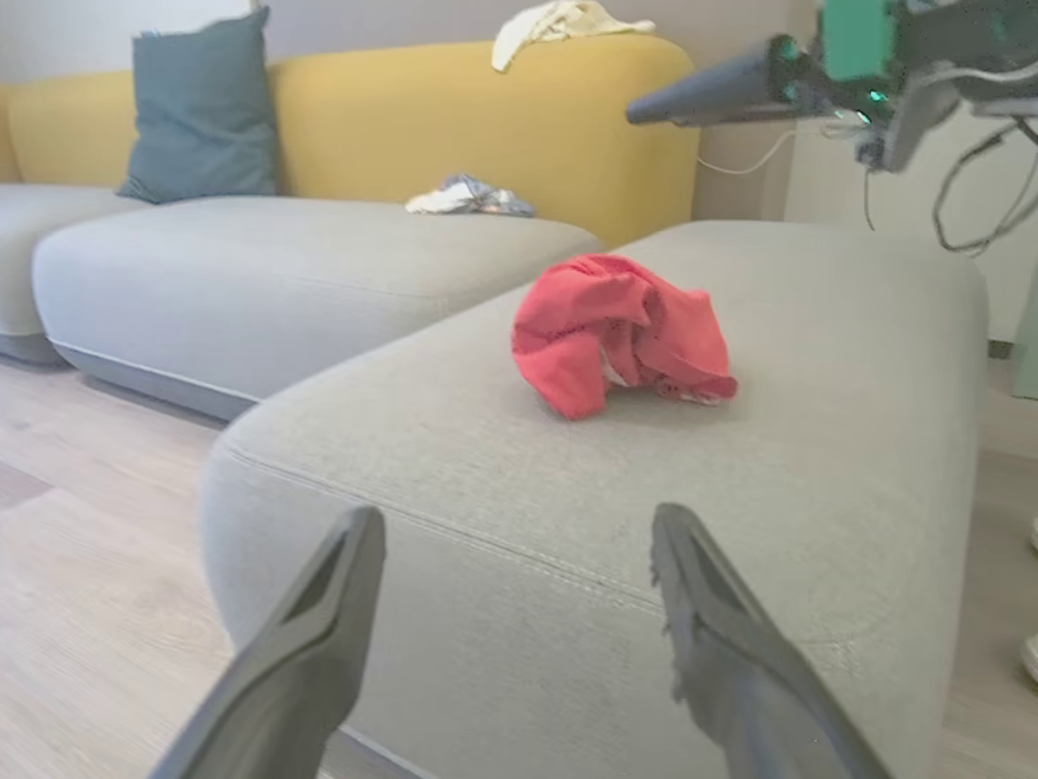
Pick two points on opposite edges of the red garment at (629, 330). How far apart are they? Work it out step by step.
True size ~ 14.4 cm
Edges: (512, 345), (716, 320)
Apparent size = sqrt((716 - 512)**2 + (345 - 320)**2) = 206 px
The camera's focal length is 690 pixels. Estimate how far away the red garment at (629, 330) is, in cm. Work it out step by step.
Distance from the camera = focal length * true size / apparent size = 690 * 14.4 / 206 = 48.2 cm
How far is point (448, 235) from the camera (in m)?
1.137
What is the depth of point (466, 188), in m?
1.308
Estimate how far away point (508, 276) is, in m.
1.037
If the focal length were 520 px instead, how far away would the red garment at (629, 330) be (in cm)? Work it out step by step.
Distance from the camera = focal length * true size / apparent size = 520 * 14.4 / 206 = 36.3 cm
